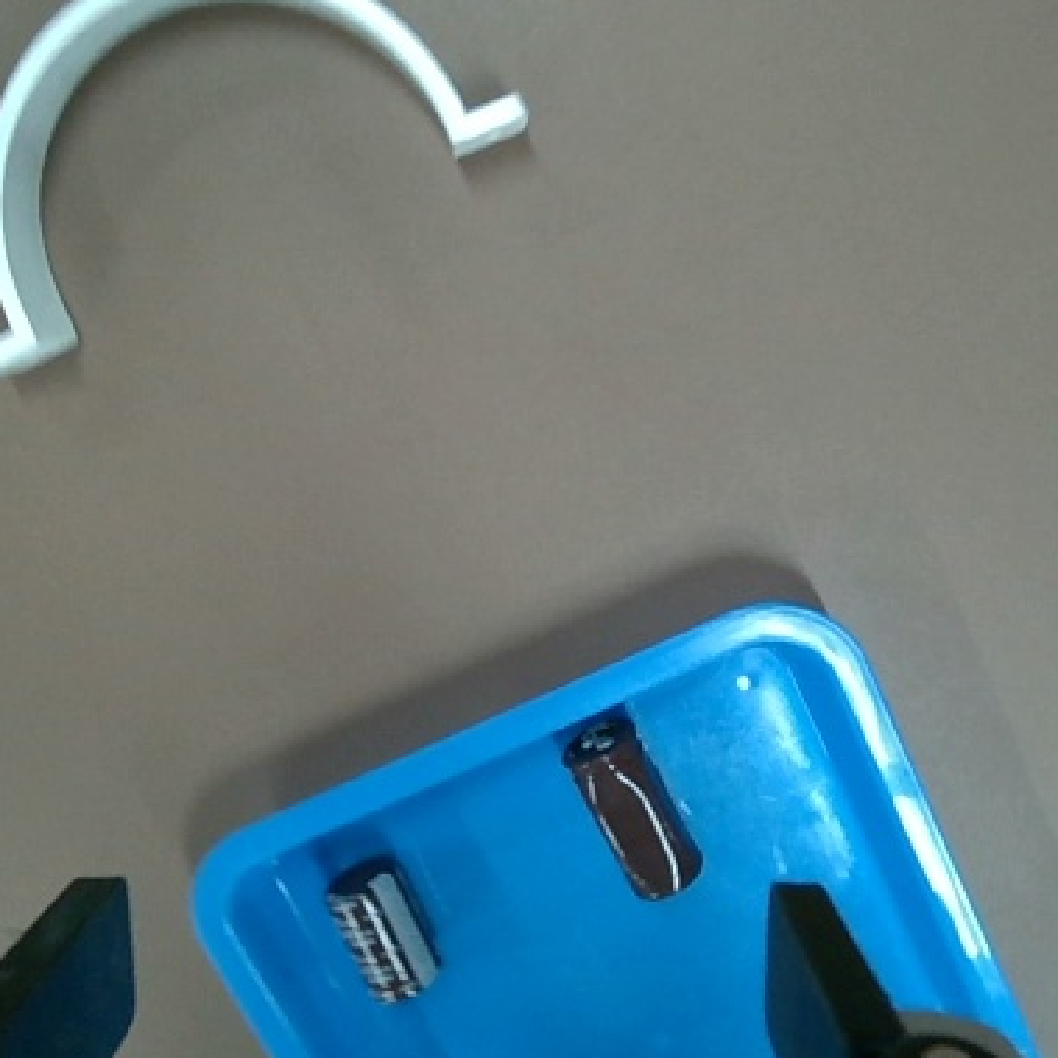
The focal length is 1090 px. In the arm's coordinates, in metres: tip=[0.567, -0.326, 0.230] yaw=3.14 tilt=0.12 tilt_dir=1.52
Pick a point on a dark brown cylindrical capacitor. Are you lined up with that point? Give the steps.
Dark brown cylindrical capacitor: at (615, 777)
Spot straight below the gripper: (492, 568)
Offset right in the image: about 0.043 m
Offset up in the image: about -0.070 m
Image right, in the arm's axes = (cos(yaw), sin(yaw)) = (cos(3.14), sin(3.14)) = (-1.000, 0.002)
Image up, in the arm's axes = (-sin(yaw), cos(yaw)) = (-0.002, -1.000)
Move = offset right * image right + offset up * image up = 0.043 * (-1.000, 0.002) + (-0.070) * (-0.002, -1.000) = (-0.043, 0.070) m
New position = tip + move = (0.567, -0.326) + (-0.043, 0.070) = (0.524, -0.256) m
Distance to move = sqrt((-0.043)^2 + 0.070^2) = 0.082 m
Lined up (within 0.02 m)? 0.082 >= 0.02, so no
